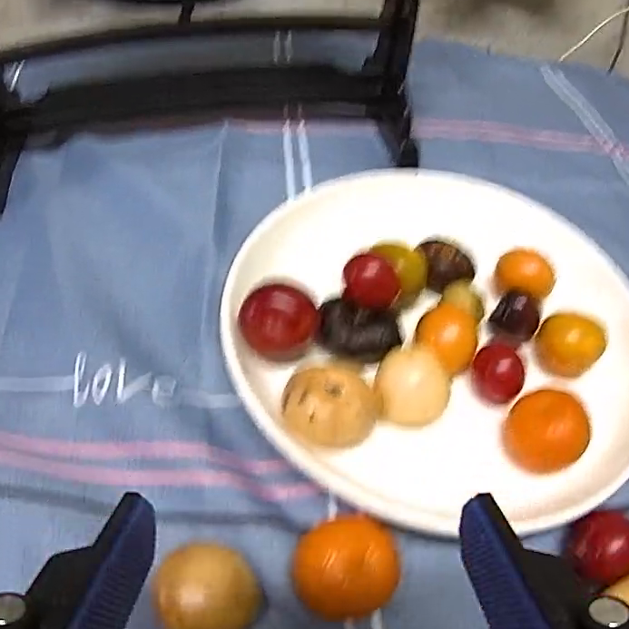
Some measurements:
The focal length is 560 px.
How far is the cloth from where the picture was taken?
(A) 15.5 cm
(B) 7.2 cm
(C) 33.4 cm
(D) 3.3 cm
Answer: C
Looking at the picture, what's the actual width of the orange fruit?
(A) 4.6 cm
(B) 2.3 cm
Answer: A
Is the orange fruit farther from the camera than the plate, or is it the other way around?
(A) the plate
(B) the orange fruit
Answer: A
